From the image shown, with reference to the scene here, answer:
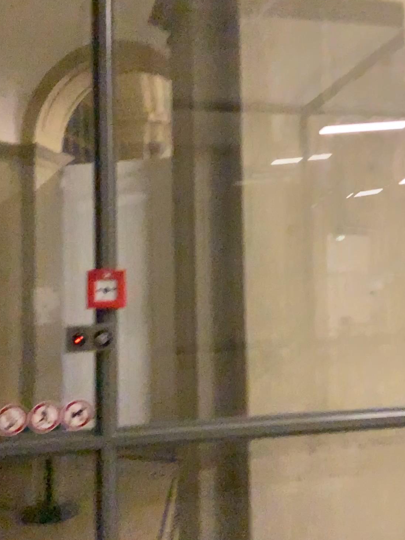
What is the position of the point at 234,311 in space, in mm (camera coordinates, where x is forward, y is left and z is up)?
(2671, -143, -188)

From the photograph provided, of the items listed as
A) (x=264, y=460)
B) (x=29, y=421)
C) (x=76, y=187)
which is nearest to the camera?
(x=29, y=421)

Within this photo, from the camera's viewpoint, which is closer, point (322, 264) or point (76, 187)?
point (76, 187)

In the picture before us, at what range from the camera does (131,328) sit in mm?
2091

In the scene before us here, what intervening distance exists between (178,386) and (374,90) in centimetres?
169

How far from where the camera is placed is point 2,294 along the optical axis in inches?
78.8

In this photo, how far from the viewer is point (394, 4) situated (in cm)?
285

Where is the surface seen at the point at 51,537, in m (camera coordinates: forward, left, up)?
(3.92, 0.99, -1.77)

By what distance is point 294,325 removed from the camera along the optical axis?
266cm

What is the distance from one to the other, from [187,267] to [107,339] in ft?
2.89

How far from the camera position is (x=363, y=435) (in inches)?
106

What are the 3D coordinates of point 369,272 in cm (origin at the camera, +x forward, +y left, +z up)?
(276, -78, -1)

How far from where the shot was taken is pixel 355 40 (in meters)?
2.79

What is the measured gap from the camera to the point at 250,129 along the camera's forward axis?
264 centimetres

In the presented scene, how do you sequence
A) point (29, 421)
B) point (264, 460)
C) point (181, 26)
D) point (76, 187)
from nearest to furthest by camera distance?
point (29, 421) < point (76, 187) < point (264, 460) < point (181, 26)

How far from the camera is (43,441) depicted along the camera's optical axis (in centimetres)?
197

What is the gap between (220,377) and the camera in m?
2.74

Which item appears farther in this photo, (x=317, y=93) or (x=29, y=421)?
(x=317, y=93)

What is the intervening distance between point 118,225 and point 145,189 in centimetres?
18

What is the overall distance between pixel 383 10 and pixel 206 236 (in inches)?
55.5

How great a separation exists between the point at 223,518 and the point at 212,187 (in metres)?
1.52

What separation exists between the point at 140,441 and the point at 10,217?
2.96 feet

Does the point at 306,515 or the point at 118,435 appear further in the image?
the point at 306,515
